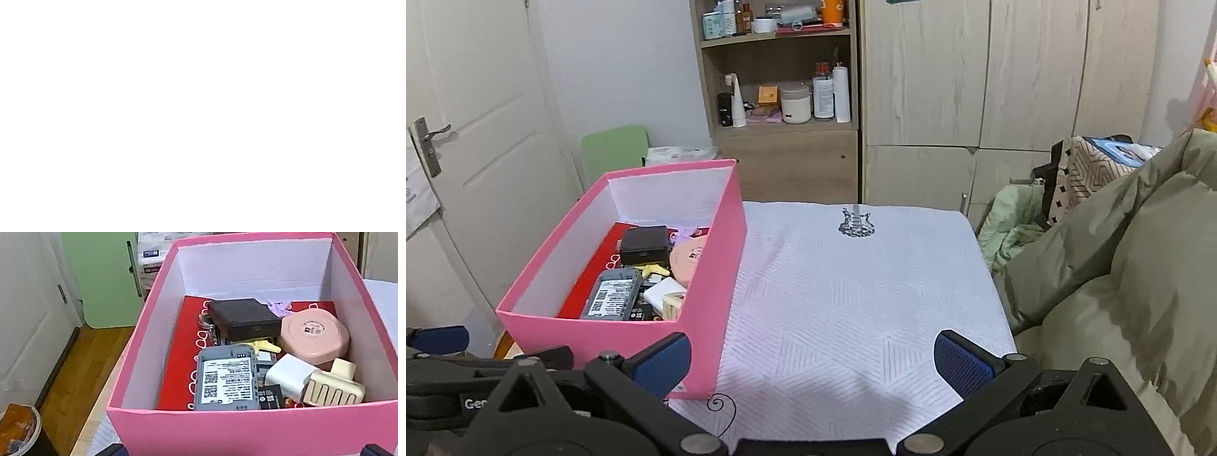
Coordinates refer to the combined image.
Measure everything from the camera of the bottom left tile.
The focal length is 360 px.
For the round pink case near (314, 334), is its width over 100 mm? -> no
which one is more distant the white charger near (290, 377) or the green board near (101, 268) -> the green board
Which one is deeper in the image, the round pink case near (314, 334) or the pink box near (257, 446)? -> the round pink case
